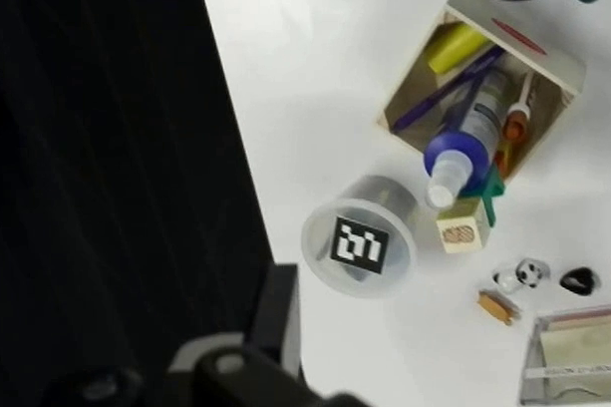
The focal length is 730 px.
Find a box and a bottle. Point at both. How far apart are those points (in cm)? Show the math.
Box: at (488, 15), depth ≈ 59.8 cm
Bottle: at (461, 145), depth ≈ 54.2 cm
Offset across the image ≈ 11.3 cm
Depth offset = 59.8 - 54.2 = 5.6 cm
Straight-line distance = √(offset across the image² + depth offset²) = √(11.3² + 5.6²) = 12.6 cm
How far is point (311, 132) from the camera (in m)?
0.753
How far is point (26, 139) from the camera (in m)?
1.978
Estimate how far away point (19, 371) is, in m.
2.584
